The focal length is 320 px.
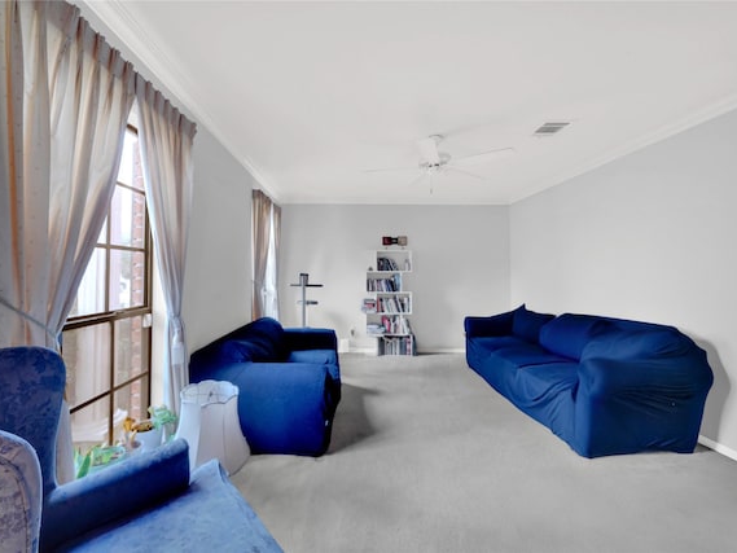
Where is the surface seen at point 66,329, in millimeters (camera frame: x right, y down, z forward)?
(-1419, 249, 1436)

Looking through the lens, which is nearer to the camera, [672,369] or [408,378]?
[672,369]

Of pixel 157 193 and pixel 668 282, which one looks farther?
pixel 668 282

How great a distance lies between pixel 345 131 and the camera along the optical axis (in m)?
2.75

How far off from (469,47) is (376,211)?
3.55m

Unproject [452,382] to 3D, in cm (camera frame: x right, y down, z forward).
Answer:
(98, 125, 381)

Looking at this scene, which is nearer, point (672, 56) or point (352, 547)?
point (352, 547)

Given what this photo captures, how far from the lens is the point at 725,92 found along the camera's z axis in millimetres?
2277

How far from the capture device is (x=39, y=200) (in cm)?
105

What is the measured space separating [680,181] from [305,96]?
3.06 meters

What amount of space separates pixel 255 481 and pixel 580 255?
3.97 meters

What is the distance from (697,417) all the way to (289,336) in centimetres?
344

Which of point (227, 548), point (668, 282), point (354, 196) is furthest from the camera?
point (354, 196)

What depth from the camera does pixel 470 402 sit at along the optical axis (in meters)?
3.22

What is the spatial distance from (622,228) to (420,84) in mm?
2567

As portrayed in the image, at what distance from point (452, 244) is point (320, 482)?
4253 millimetres

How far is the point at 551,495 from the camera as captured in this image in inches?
72.3

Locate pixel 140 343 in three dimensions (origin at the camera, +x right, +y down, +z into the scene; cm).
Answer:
(-147, 43, 199)

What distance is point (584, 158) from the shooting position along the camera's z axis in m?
3.53

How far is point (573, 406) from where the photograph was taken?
2.35 m

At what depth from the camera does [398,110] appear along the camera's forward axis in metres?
2.41

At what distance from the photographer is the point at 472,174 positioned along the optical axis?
394 cm

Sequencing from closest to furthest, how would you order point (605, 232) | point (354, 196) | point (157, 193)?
1. point (157, 193)
2. point (605, 232)
3. point (354, 196)
